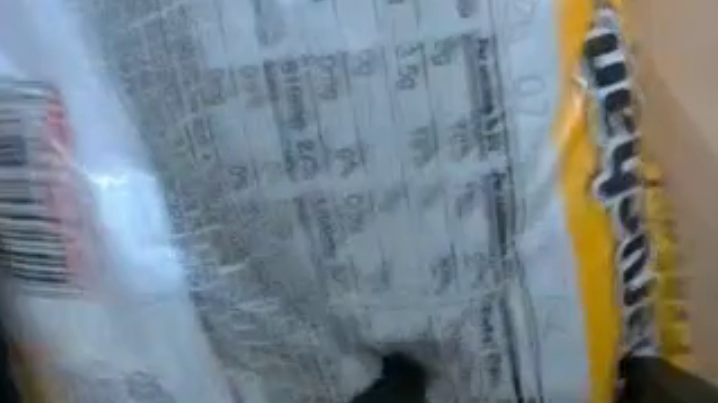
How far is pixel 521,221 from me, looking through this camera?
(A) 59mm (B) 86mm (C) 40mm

(B) 86mm

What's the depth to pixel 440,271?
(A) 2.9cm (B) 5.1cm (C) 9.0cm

(C) 9.0cm

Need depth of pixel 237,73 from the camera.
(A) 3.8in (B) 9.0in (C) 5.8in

(A) 3.8in

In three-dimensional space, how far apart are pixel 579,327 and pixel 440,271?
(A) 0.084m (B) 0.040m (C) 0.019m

(C) 0.019m

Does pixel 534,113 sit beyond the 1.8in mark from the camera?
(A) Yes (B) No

(A) Yes

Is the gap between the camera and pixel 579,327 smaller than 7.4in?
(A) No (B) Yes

(B) Yes

